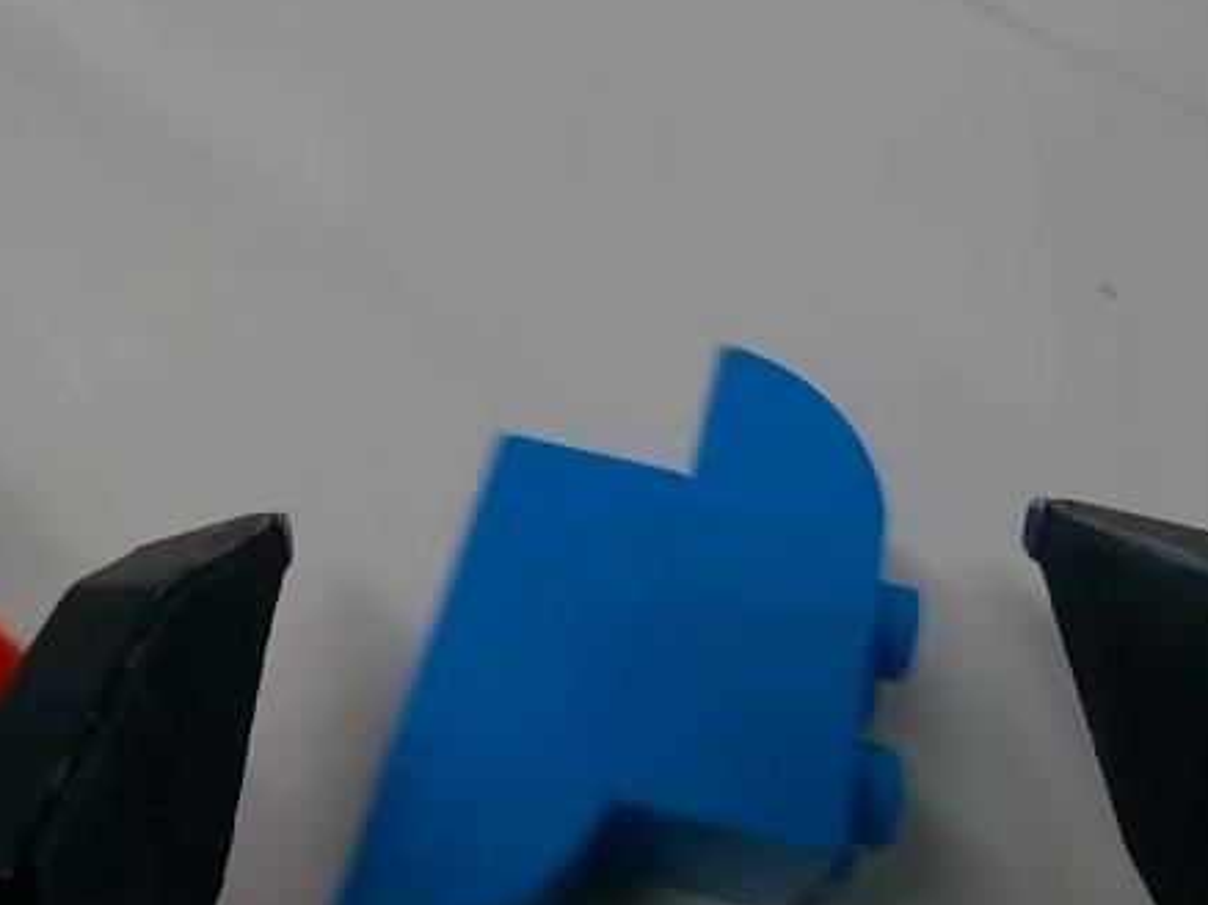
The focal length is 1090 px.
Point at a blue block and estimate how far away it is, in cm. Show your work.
Position in the image: (660, 652)
Endpoints: (441, 612), (903, 778)
Span in the image = sqrt((903 - 441)**2 + (778 - 612)**2) = 491 px
True span ~ 4.4 cm
Distance = focal length * true span / span in the image = 1090 * 4.4 / 491 = 9.8 cm
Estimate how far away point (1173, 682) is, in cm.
7.7
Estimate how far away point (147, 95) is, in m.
0.176
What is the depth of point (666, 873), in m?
0.106
